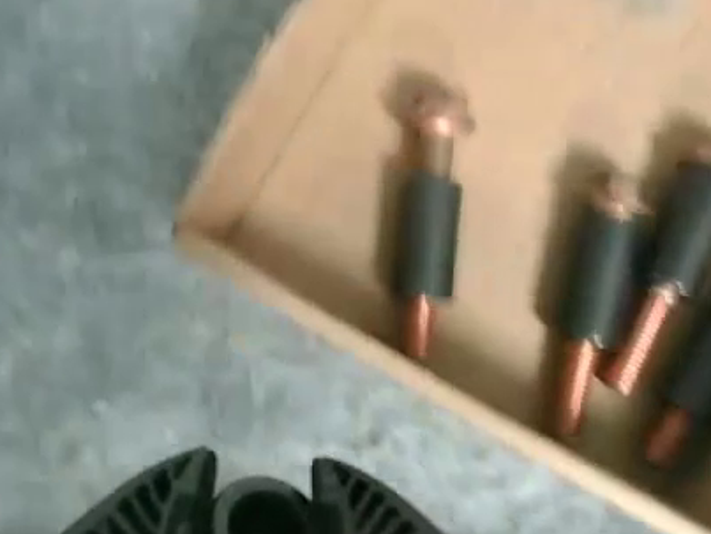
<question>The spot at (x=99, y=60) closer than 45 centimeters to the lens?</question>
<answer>Yes.</answer>
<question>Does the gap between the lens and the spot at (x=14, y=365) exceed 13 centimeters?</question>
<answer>Yes.</answer>
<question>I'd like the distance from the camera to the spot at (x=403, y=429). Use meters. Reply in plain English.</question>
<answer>The depth of the spot at (x=403, y=429) is 0.235 meters.</answer>
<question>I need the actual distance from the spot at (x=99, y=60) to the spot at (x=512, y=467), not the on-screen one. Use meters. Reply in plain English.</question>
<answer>The spot at (x=99, y=60) and the spot at (x=512, y=467) are 0.179 meters apart.</answer>
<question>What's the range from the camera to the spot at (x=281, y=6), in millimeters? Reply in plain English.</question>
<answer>The camera is separated from the spot at (x=281, y=6) by 254 millimeters.</answer>
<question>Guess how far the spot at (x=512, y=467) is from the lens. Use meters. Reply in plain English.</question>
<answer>The z-distance from the camera to the spot at (x=512, y=467) is 0.233 meters.</answer>
